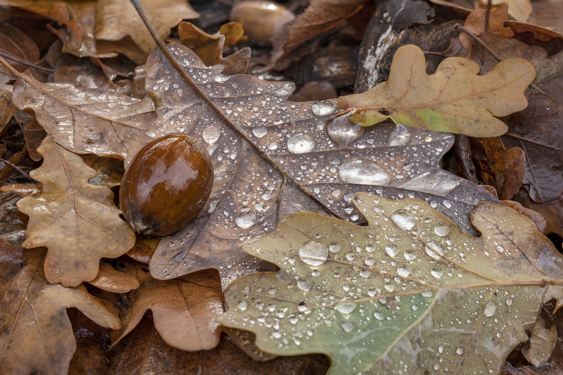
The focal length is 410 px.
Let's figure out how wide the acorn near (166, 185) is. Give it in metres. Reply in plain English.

Probably around 0.017 m.

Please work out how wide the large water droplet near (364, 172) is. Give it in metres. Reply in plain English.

Close to 0.005 m.

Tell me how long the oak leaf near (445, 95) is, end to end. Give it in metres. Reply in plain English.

It's 0.043 m long.

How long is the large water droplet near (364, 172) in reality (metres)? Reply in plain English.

Approximately 0.011 m.

